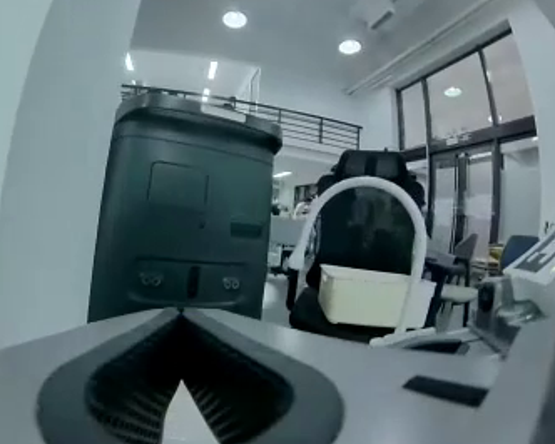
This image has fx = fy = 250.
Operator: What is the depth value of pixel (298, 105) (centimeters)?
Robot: 636.3 cm.
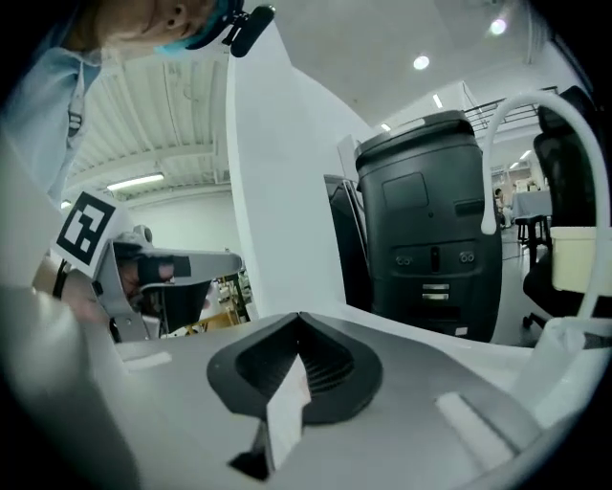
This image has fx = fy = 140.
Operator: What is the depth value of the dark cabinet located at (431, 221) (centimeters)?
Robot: 40.2 cm.
